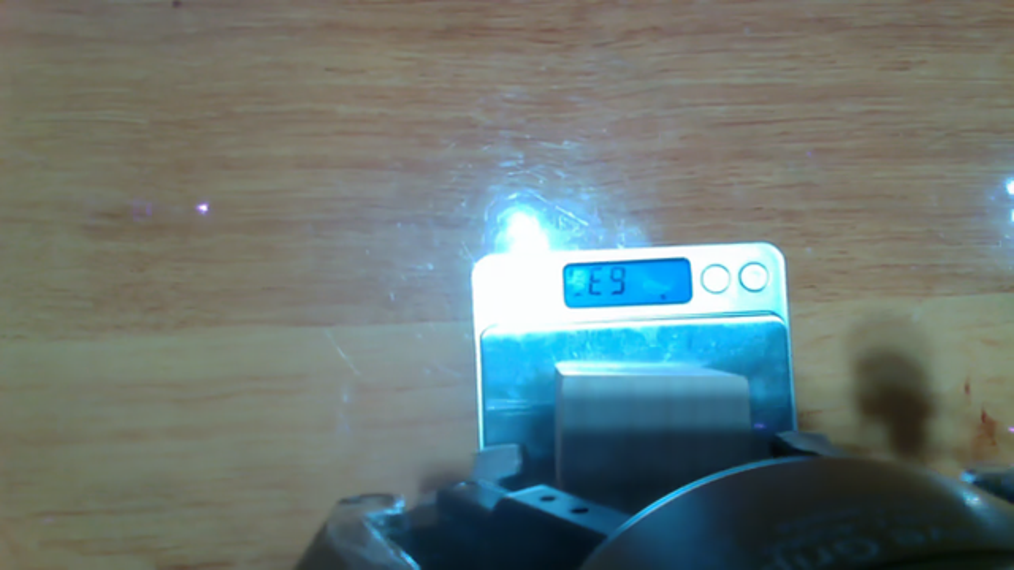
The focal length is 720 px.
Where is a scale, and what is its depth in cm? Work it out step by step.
Position in the image: (636, 339)
Endpoints: (479, 381), (791, 368)
Size in pixels = sqrt((791 - 479)**2 + (381 - 368)**2) = 312 px
True size ~ 10.3 cm
Depth = focal length * true size / size in pixels = 720 * 10.3 / 312 = 23.8 cm
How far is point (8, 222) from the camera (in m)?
0.263
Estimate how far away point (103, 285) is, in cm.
26.1
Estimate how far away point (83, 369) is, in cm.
25.9
